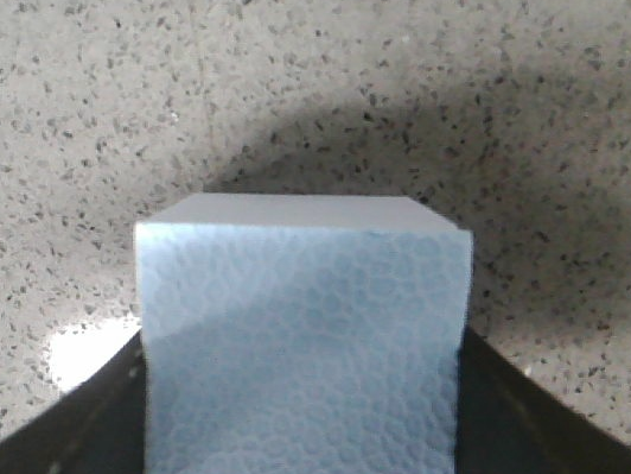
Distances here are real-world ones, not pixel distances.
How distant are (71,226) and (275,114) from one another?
66 millimetres

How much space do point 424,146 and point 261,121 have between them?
46 millimetres

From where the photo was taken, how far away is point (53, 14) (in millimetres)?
157

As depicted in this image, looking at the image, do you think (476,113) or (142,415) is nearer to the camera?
(142,415)

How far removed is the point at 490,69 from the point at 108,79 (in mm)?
105

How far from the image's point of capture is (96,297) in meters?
0.169

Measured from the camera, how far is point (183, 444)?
0.345 feet

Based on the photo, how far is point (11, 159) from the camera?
6.43 inches

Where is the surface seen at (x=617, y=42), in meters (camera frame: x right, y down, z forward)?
(0.080, -0.052, 0.157)

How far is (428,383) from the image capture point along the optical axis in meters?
0.105

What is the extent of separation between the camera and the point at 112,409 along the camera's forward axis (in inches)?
3.39

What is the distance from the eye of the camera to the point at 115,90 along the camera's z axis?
0.160 metres

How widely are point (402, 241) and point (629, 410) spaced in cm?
11.3

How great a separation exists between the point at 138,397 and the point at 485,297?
105 mm

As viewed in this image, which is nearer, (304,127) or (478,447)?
(478,447)

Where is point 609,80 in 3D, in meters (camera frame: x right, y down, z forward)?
(0.079, -0.042, 0.158)

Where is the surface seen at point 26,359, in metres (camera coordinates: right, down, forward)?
(-0.084, 0.036, 0.172)

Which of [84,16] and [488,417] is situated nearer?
[488,417]

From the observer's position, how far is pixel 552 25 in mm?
156

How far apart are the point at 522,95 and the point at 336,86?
50mm

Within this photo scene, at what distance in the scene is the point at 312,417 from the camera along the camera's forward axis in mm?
105
